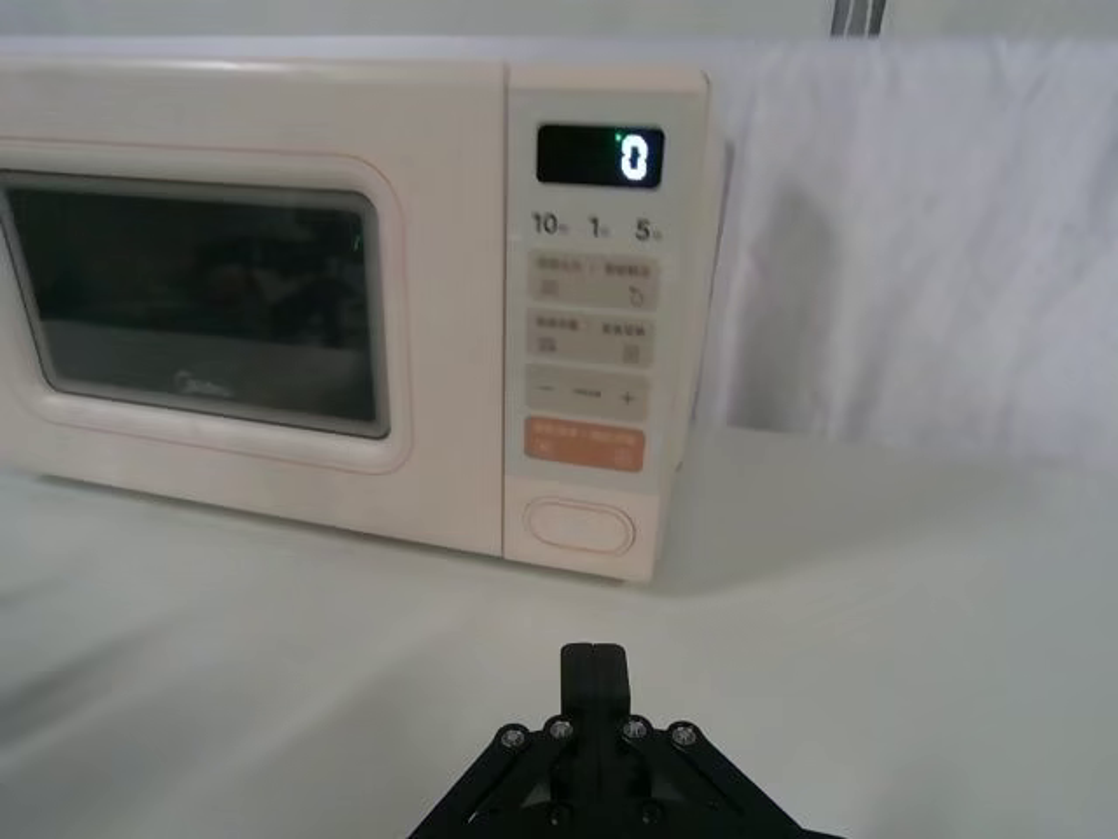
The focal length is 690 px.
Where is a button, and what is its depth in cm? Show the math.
Pixel: (580, 523)
Edge pixels: (523, 519), (635, 533)
Size in the image = √((635 − 523)² + (533 − 519)²) = 113 px
Real size ≈ 5.7 cm
Depth = focal length × real size / size in the image = 690 × 5.7 / 113 = 34.8 cm
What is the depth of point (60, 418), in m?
0.403
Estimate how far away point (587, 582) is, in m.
0.372
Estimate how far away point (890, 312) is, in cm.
58.5
